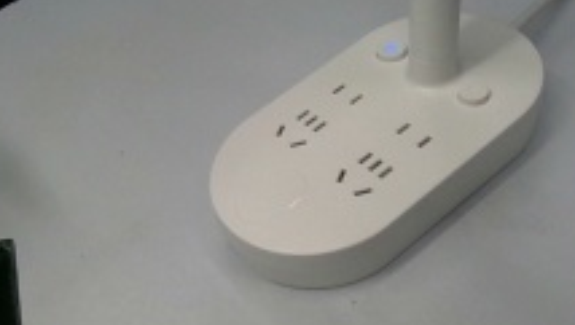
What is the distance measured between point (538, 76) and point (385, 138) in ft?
0.254

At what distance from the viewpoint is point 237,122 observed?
348 mm

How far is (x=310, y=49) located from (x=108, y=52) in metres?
0.150

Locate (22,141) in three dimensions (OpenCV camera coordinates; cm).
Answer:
(-17.5, -1.4, 37.5)

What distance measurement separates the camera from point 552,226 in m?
0.266

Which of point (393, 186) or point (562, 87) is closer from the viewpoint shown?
point (393, 186)

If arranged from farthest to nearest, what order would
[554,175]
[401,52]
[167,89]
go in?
[167,89] → [401,52] → [554,175]

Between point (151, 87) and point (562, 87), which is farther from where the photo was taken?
point (151, 87)

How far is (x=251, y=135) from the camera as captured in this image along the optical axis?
29.4 centimetres

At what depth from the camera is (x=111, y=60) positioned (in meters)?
0.414

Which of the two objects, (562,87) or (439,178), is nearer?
(439,178)

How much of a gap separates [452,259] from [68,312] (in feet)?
0.609

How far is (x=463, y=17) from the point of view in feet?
1.065

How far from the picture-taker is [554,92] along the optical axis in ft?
1.046

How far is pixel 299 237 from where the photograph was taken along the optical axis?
0.813 ft

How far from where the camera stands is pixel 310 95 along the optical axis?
30.6 cm

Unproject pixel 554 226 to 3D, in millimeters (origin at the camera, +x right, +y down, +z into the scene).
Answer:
(117, 29, 266)

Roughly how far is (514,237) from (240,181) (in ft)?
0.411

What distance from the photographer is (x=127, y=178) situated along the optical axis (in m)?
0.333

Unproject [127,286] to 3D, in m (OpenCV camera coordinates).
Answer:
(-0.080, 0.062, 0.284)

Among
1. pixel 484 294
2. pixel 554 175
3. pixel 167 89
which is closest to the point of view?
pixel 484 294

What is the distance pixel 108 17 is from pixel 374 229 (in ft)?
1.000
